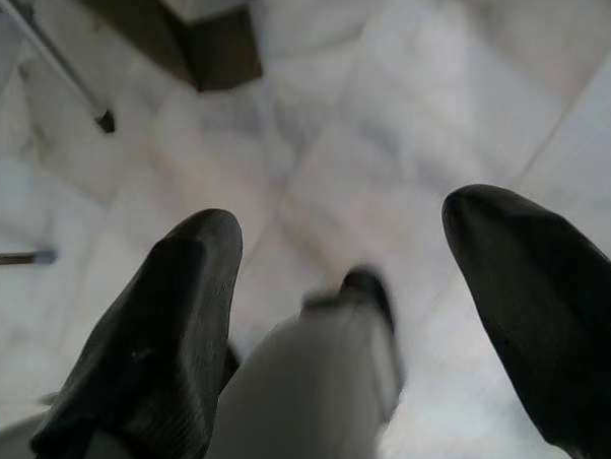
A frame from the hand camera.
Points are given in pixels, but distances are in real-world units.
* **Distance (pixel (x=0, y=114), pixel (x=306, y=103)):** 65 centimeters
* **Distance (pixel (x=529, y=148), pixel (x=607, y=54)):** 16 centimeters
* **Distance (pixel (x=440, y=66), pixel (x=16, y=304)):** 90 centimeters
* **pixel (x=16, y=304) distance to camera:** 81 centimeters
